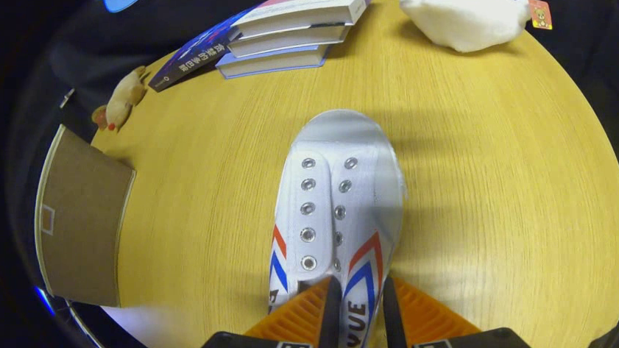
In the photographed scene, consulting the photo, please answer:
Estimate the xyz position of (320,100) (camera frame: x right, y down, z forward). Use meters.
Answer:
(0.009, -0.094, 0.258)

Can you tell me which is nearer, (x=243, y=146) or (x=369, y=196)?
(x=369, y=196)

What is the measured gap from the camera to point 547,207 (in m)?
0.126

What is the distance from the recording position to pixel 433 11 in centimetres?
18.8

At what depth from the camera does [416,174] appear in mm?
183

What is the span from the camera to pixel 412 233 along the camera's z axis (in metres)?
0.163

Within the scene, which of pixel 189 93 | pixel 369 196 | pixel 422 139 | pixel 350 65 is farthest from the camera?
pixel 189 93

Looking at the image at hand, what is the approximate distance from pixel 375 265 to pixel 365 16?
1.452ft

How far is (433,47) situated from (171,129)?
1.368 feet

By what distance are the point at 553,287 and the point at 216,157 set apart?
372 millimetres

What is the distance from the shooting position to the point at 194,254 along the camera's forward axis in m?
0.229

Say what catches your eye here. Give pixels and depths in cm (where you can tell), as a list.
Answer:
- white plush toy (464,11)
- storage box (80,225)
- white canvas shoe (337,207): 14.8 cm
- wooden table (490,207): 14.8 cm

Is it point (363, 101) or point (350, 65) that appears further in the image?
point (350, 65)

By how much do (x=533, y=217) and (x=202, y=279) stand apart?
1.045ft

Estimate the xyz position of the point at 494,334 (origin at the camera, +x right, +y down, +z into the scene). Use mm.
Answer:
(63, 69, 49)

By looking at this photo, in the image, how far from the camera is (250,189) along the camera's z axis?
235 millimetres

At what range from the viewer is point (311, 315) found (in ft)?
0.324

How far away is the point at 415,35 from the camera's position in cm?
27.2
